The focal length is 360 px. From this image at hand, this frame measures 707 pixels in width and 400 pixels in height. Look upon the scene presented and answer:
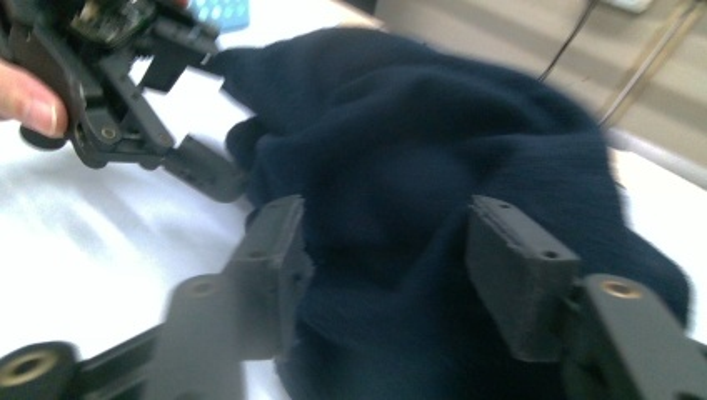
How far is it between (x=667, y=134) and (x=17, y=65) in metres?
1.573

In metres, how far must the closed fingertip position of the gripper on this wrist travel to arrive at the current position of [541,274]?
0.051

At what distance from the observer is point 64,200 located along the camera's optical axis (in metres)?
0.216

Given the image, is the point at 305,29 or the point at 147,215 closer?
the point at 147,215

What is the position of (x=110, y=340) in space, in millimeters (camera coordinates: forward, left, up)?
(166, 112, -65)

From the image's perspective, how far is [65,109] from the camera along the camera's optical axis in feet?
0.531

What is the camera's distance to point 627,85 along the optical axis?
3.886ft

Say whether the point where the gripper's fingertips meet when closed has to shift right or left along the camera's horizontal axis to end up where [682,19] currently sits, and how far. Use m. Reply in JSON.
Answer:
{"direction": "right", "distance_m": 0.944}

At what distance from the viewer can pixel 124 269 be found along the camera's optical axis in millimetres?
192

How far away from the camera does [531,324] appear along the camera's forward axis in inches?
2.90

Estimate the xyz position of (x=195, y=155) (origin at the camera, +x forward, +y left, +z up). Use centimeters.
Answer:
(17.2, 7.4, 2.1)

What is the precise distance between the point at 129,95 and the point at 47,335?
0.379 ft

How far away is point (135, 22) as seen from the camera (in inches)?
6.95

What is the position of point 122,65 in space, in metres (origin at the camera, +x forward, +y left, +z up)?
(0.169, 0.108, 0.063)

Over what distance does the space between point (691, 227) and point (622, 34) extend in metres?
1.168

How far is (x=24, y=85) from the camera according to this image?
157mm

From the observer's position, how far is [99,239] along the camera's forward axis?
0.202m

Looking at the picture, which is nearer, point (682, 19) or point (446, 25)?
point (682, 19)

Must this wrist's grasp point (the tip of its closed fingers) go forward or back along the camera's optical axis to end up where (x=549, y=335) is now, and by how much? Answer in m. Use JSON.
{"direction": "back", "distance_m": 0.038}

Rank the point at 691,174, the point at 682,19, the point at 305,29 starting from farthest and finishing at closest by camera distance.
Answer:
the point at 691,174, the point at 682,19, the point at 305,29

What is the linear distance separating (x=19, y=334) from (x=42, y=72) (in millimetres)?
118

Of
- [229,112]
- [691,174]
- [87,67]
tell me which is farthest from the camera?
[691,174]

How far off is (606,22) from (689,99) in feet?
1.134

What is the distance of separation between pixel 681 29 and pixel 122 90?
1456mm

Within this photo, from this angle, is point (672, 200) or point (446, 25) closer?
point (672, 200)

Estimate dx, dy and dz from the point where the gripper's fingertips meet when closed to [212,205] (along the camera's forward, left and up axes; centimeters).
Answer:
(11.9, 9.8, 0.5)

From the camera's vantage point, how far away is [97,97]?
159 millimetres
